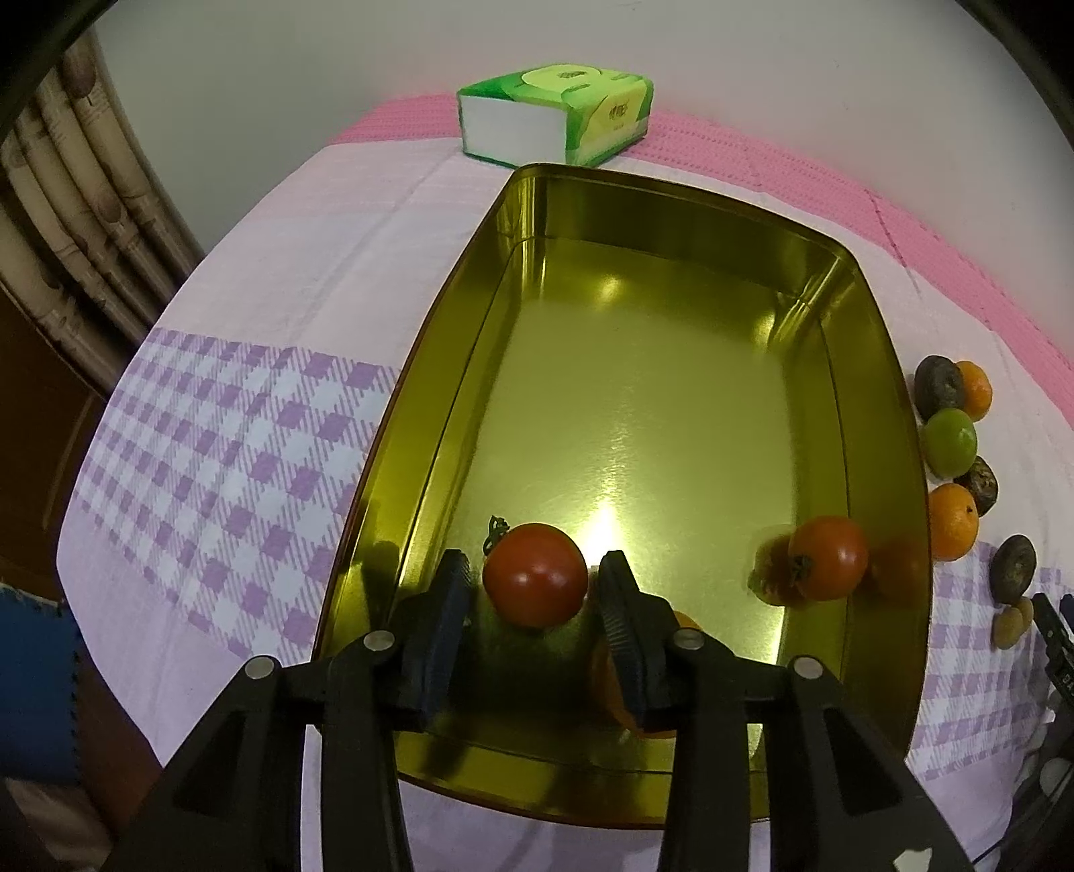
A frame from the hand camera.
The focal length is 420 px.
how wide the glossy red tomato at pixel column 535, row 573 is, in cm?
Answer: Around 3.0 cm
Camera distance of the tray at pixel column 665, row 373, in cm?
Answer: Around 16.8 cm
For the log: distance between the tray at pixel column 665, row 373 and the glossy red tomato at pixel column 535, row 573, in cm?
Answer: Around 10.5 cm
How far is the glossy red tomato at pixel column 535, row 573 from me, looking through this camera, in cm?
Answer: Around 11.0 cm
